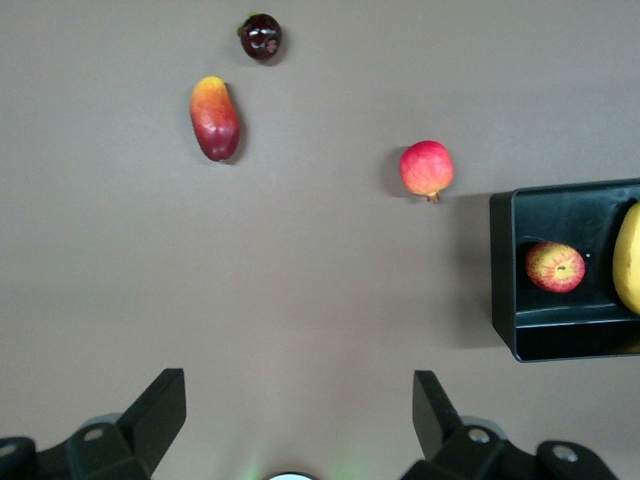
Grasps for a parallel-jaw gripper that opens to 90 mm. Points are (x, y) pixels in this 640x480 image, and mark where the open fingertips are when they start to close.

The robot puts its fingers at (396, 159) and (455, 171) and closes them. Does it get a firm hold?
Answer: Yes

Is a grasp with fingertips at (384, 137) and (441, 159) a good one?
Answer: No

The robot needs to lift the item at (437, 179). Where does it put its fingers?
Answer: [[398, 154], [452, 182]]

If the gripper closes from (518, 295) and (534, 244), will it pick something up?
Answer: No

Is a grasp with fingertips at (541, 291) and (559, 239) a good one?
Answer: Yes

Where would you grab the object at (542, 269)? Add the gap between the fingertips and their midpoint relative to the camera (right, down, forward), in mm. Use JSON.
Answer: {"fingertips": [[536, 292], [562, 237]], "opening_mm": 90, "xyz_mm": [340, 32, 577]}

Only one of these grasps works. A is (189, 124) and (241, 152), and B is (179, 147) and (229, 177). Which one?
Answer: A

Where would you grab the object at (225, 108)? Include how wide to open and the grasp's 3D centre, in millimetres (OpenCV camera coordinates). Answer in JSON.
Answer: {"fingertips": [[190, 126], [244, 114]], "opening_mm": 86, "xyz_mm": [-159, -186, 582]}

